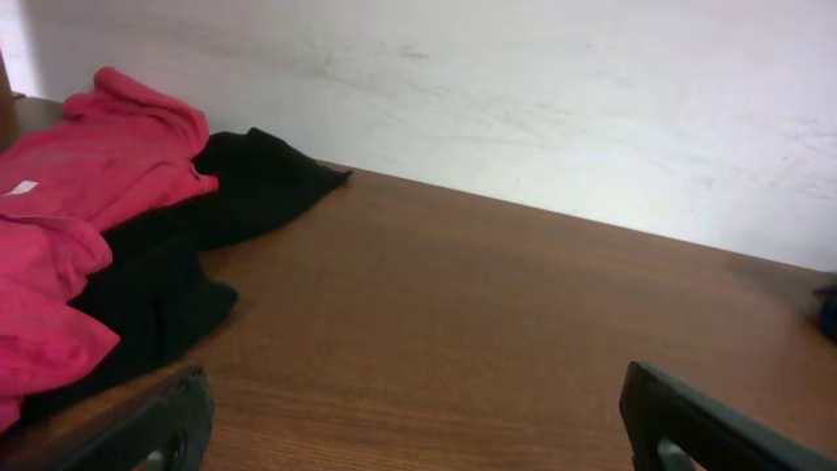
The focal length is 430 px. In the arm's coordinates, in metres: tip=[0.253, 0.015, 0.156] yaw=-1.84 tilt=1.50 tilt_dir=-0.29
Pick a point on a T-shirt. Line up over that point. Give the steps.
T-shirt: at (80, 183)
Going straight down, the gripper lands: below the image
Error right in the image ~ -0.274 m
Error up in the image ~ 0.275 m
Image right, in the arm's axes = (cos(yaw), sin(yaw)) = (cos(-1.84), sin(-1.84)) = (-0.266, -0.964)
Image up, in the arm's axes = (-sin(yaw), cos(yaw)) = (0.964, -0.266)
Move = error right * image right + error up * image up = -0.274 * (-0.266, -0.964) + 0.275 * (0.964, -0.266) = (0.338, 0.191) m
Target = tip + move = (0.253, 0.015) + (0.338, 0.191) = (0.591, 0.206) m
Length of the move = sqrt(0.338**2 + 0.191**2) = 0.388 m
Lined up before the move (within 0.02 m)? 0.388 >= 0.02, so no
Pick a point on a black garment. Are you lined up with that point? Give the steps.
Black garment: at (195, 244)
Going straight down, the gripper lands: below the image
Error right in the image ~ -0.164 m
Error up in the image ~ 0.247 m
Image right, in the arm's axes = (cos(yaw), sin(yaw)) = (cos(-1.84), sin(-1.84)) = (-0.266, -0.964)
Image up, in the arm's axes = (-sin(yaw), cos(yaw)) = (0.964, -0.266)
Move = error right * image right + error up * image up = -0.164 * (-0.266, -0.964) + 0.247 * (0.964, -0.266) = (0.282, 0.092) m
Target = tip + move = (0.253, 0.015) + (0.282, 0.092) = (0.535, 0.107) m
Length of the move = sqrt(0.282**2 + 0.092**2) = 0.297 m
Lined up (within 0.02 m)? 0.297 >= 0.02, so no
